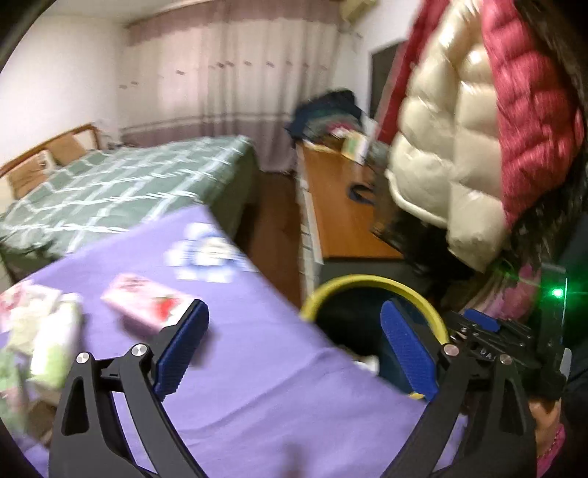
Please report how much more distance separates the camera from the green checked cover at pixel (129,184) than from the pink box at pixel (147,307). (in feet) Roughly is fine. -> 3
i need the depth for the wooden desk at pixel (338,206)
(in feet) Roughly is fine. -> 3
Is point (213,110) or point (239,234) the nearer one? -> point (239,234)
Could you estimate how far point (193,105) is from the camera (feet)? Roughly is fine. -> 8
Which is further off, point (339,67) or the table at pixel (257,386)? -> point (339,67)
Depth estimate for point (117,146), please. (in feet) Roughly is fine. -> 7
